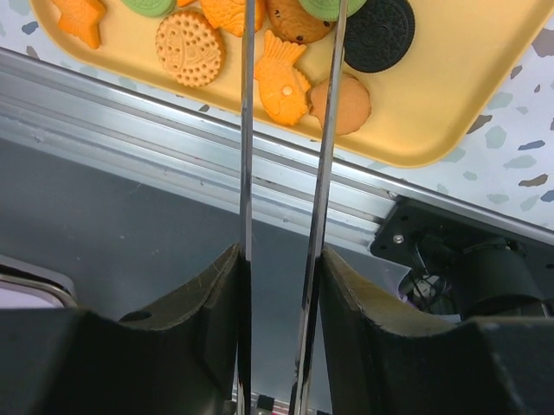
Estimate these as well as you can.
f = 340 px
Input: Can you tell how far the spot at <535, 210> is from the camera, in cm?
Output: roughly 28.0cm
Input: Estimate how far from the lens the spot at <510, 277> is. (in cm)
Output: roughly 26.9cm
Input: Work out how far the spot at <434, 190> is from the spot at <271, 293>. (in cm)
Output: roughly 21.9cm
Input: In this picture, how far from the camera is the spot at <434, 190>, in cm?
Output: roughly 28.6cm
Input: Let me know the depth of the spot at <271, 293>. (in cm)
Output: roughly 40.7cm
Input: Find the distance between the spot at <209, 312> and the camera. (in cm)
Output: roughly 7.8cm
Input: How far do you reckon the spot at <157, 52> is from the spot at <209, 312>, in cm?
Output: roughly 21.5cm
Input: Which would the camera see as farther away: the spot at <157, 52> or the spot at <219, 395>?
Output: the spot at <157, 52>
